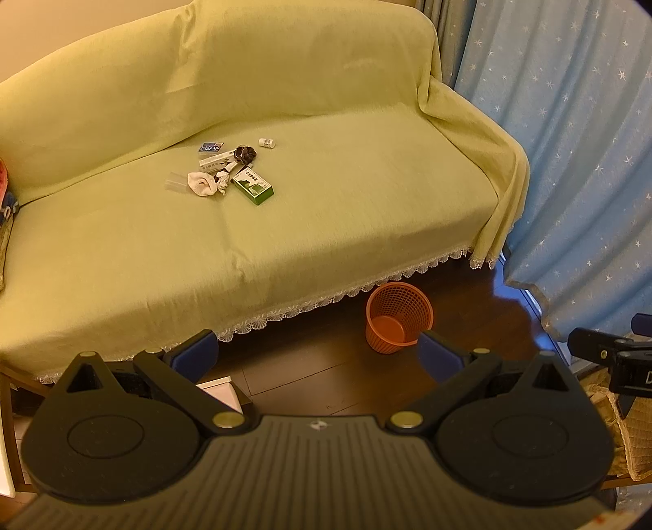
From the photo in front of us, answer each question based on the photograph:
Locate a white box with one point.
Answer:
(222, 391)

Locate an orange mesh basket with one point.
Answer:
[398,323]

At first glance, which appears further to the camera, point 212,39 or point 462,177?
point 462,177

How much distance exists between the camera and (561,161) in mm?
781

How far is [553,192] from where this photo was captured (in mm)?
854

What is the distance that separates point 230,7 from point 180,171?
52.1cm

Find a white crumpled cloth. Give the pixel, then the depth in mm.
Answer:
(202, 184), 765 mm

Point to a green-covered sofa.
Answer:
[326, 212]

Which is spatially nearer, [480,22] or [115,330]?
[115,330]

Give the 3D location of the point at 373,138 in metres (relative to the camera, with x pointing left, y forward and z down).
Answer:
(-0.180, 0.974, -0.407)

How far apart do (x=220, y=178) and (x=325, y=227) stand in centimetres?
31.8

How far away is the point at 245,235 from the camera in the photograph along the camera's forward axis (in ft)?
2.352

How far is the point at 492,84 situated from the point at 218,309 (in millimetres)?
1211

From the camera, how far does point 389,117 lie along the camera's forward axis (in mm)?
1078

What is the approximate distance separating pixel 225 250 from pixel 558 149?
3.677 ft

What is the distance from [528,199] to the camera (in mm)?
986

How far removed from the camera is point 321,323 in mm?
1026

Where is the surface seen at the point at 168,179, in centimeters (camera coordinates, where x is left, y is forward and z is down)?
(43.8, 79.1, -22.7)

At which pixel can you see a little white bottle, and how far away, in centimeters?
(267, 142), 89.2 centimeters

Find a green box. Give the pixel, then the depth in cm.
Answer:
[253,186], 76.1 cm

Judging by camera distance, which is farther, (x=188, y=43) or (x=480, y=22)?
(x=480, y=22)

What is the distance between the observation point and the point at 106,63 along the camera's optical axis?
57.6 centimetres

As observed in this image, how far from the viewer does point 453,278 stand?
3.903 ft
